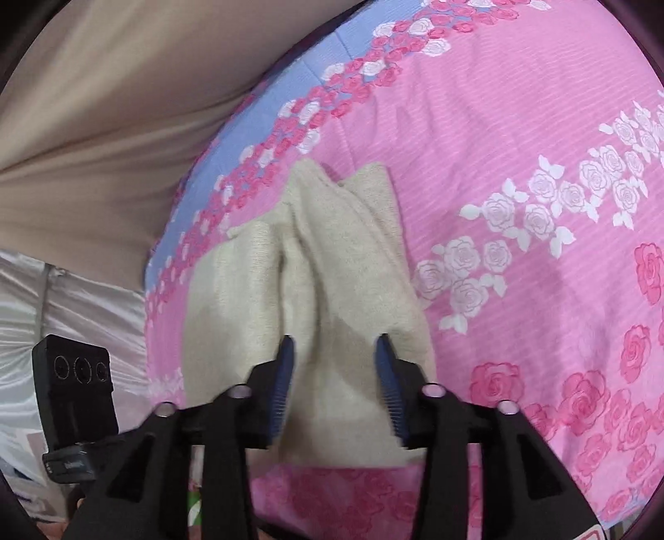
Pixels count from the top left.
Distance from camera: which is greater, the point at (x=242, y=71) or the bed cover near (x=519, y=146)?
The point at (x=242, y=71).
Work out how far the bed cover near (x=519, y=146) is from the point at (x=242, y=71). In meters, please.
0.488 m.
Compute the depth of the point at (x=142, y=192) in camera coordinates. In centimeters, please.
57.3 cm.
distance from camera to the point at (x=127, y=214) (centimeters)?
60.3 cm.
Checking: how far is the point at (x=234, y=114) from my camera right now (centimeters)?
46.3 cm.
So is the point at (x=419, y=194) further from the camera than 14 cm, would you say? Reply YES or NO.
YES.
